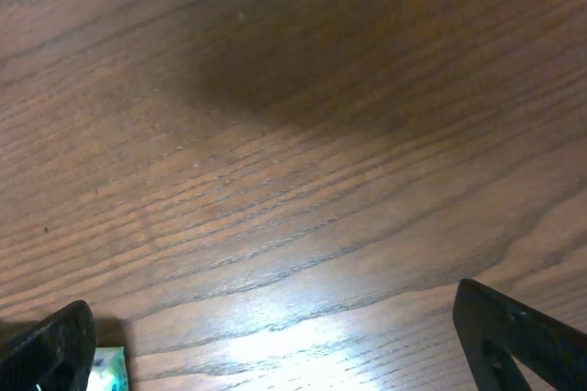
Question: offset fingertips→the green packet at (105, 368), gripper frame, all three axes
Answer: Left by 8.1 centimeters, then down by 8.6 centimeters, then forward by 5.4 centimeters

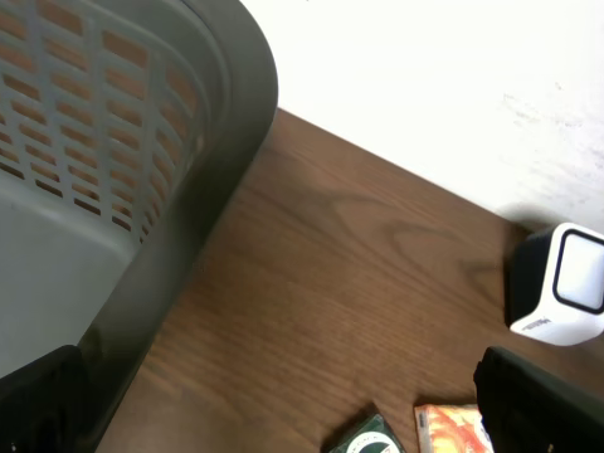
Question: offset fingertips→the orange packet at (452, 432), gripper frame, all three axes
Answer: Right by 16.6 centimeters, then down by 26.9 centimeters, then forward by 18.7 centimeters

